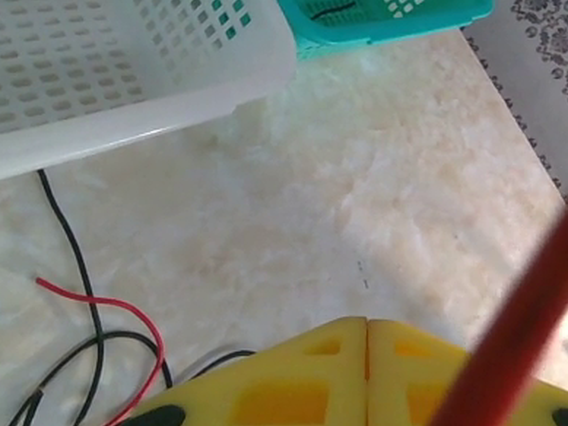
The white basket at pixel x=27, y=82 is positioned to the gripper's left.
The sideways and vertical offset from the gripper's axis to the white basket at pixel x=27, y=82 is 7.8 inches left and 1.7 inches down.
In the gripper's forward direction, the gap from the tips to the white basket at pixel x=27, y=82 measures 9.5 inches.
